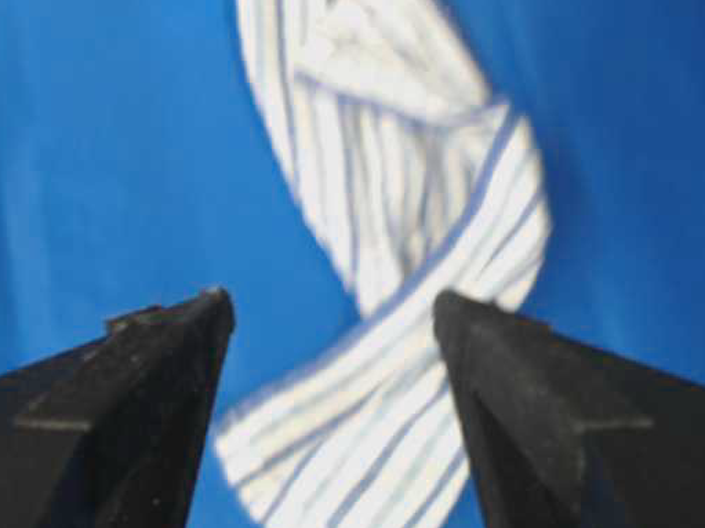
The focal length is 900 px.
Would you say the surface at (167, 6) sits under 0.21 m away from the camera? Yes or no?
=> No
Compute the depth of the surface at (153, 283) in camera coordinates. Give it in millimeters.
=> The estimated depth of the surface at (153, 283) from the camera is 426 mm.
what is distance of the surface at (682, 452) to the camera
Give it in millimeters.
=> Along the camera's viewing axis, the surface at (682, 452) is 82 mm out.
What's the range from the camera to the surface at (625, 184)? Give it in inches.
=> The surface at (625, 184) lies at roughly 18 in from the camera.
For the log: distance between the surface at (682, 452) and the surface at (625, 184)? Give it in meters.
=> Between the surface at (682, 452) and the surface at (625, 184), the distance is 0.40 m.
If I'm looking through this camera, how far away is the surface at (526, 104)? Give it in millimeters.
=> Measured from the camera, the surface at (526, 104) is 470 mm away.
